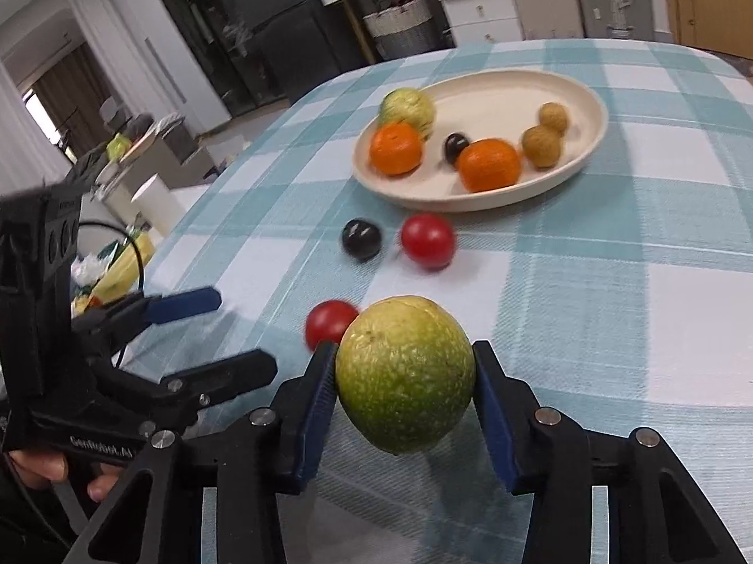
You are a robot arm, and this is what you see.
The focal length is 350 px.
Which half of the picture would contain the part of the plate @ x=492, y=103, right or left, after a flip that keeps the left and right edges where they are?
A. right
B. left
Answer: A
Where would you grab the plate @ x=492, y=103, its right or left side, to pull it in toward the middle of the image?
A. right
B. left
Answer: B
